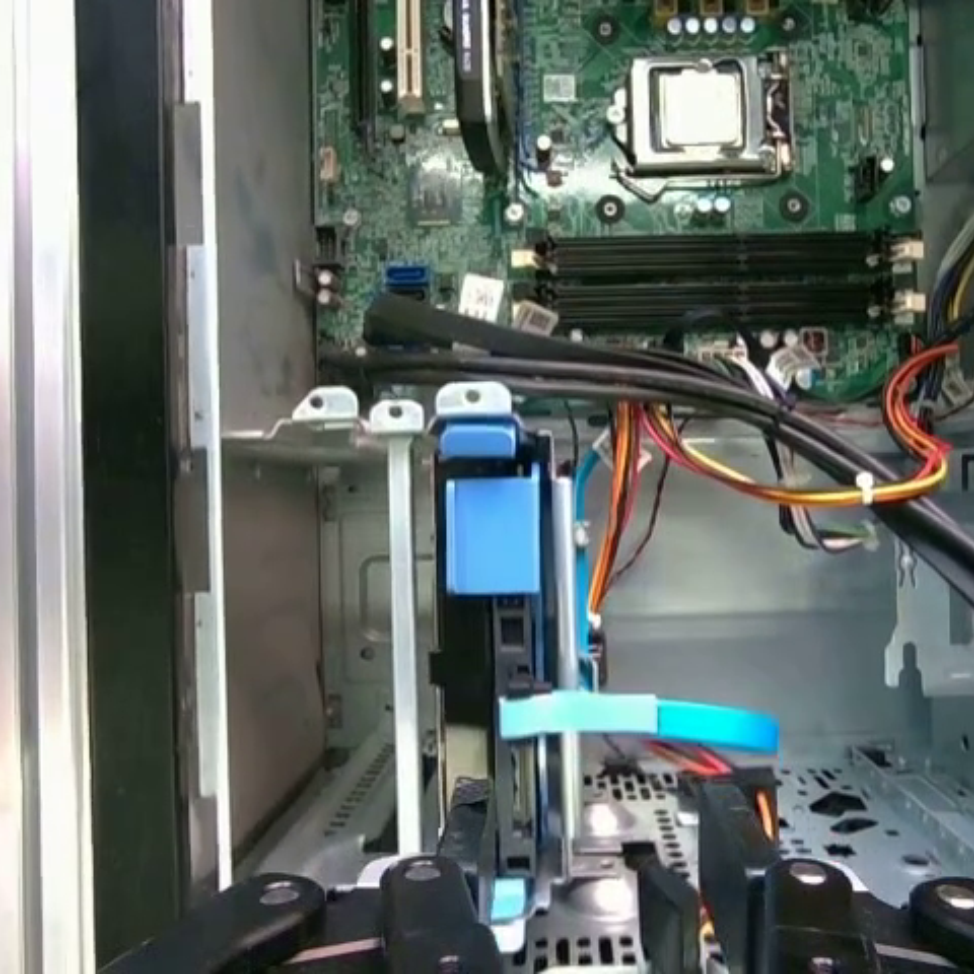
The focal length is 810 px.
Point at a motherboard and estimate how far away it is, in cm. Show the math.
Pixel: (680, 173)
Endpoints: (315, 200), (916, 200)
Size in the image = 916 - 315 = 601 px
Real size ≈ 24.5 cm
Distance = focal length · real size / size in the image = 810 · 24.5 / 601 = 33.0 cm
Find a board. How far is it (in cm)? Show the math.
Pixel: (414, 201)
Endpoints: (314, 173), (911, 163)
Size in the image = √((911 - 314)² + (173 - 163)²) = 597 px
Real size ≈ 24.4 cm
Distance = focal length · real size / size in the image = 810 · 24.4 / 597 = 33.1 cm
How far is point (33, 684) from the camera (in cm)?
34.2
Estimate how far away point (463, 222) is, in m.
0.327
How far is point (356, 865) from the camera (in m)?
0.211
